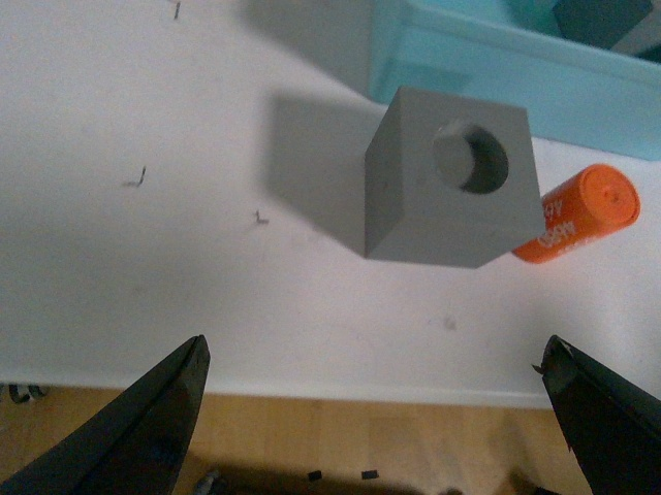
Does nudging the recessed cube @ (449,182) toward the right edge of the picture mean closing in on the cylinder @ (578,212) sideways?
Yes.
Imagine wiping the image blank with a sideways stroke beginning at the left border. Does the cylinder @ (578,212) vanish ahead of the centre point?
No.
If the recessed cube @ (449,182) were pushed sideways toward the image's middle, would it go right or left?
Left.
